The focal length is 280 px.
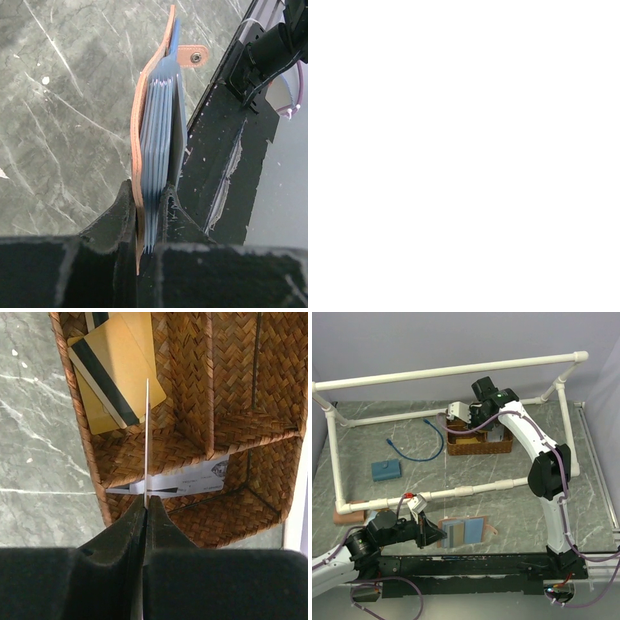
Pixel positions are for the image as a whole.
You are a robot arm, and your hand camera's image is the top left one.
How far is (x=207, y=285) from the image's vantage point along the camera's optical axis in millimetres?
31

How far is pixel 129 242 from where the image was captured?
0.238 ft

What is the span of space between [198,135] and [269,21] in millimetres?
379

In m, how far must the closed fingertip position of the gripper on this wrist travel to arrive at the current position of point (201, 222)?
0.149

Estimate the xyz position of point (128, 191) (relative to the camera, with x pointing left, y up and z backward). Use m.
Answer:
(0.011, -0.016, -0.119)

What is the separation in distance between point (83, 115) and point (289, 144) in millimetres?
332

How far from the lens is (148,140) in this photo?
119mm

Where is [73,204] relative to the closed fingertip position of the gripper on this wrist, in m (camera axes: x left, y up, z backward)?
(0.063, -0.021, -0.069)

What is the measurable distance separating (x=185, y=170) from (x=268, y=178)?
14.3 cm

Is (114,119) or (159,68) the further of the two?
(114,119)

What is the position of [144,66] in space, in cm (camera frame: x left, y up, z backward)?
(1.1, 9.6, -30.8)

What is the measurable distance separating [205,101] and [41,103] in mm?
200

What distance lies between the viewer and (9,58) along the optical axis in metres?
0.228

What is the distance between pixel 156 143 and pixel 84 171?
12.8 cm

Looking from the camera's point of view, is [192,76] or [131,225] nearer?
[131,225]

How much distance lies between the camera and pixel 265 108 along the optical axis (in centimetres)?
41.8

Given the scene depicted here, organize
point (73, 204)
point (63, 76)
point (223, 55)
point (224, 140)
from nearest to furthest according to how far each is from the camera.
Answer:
point (73, 204) < point (63, 76) < point (224, 140) < point (223, 55)

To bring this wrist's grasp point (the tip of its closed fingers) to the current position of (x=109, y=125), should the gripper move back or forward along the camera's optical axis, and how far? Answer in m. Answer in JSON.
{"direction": "forward", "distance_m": 0.111}

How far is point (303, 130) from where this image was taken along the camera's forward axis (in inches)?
18.60

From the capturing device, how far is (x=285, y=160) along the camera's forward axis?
0.408 meters

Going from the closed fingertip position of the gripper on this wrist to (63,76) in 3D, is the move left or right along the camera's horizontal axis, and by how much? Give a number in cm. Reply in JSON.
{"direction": "left", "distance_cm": 8.0}

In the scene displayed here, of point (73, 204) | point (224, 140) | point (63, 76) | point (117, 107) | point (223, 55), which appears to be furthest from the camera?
point (223, 55)

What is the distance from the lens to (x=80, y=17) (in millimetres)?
281

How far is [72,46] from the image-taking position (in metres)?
0.265

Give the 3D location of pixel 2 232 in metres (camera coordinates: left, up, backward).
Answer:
(0.100, -0.052, -0.187)

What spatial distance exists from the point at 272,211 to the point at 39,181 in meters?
0.280

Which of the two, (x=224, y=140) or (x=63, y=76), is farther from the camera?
(x=224, y=140)
